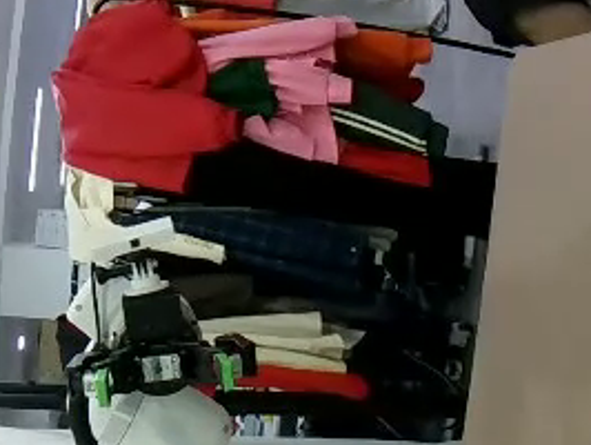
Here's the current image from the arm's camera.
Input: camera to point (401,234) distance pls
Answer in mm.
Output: Somewhere near 2042 mm.
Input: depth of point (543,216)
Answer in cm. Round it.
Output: Roughly 90 cm from the viewpoint.
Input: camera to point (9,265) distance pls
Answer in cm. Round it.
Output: Depth: 570 cm.
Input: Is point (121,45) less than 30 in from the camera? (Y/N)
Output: N
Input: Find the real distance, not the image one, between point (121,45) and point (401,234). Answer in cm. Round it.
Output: Straight line: 83 cm.
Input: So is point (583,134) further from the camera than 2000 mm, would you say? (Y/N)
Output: N
